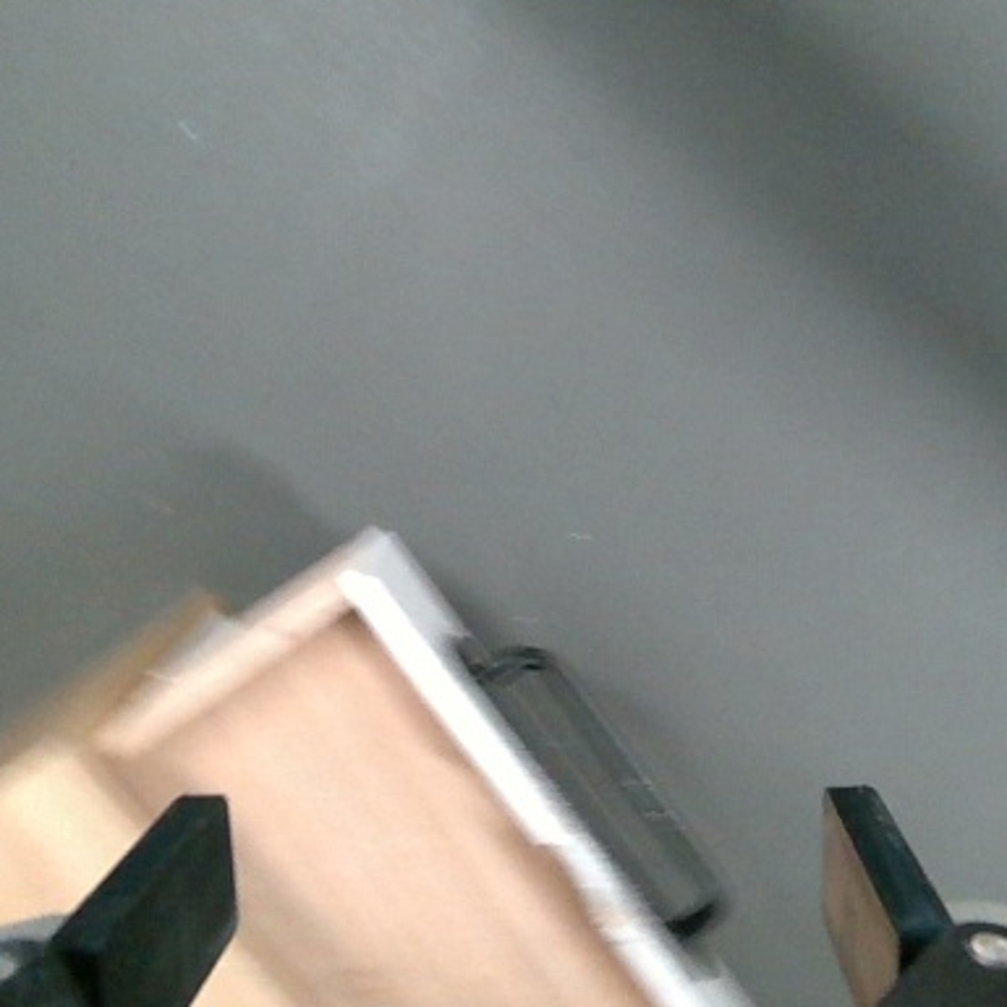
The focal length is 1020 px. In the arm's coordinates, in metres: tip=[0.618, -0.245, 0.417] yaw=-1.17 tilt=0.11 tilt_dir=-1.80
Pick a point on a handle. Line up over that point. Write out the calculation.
Handle: pixel (602, 783)
Where the gripper would land: (514, 471)
Offset right in the image: about 0.036 m
Offset up in the image: about -0.127 m
Image right, in the arm's axes = (cos(yaw), sin(yaw)) = (cos(-1.17), sin(-1.17)) = (0.390, -0.921)
Image up, in the arm's axes = (-sin(yaw), cos(yaw)) = (0.921, 0.390)
Move = offset right * image right + offset up * image up = 0.036 * (0.390, -0.921) + (-0.127) * (0.921, 0.390) = (-0.103, -0.083) m
New position = tip + move = (0.618, -0.245) + (-0.103, -0.083) = (0.515, -0.328) m
Distance to move = sqrt((-0.103)^2 + (-0.083)^2) = 0.132 m
Lined up already (within 0.02 m)? 0.132 >= 0.02, so no
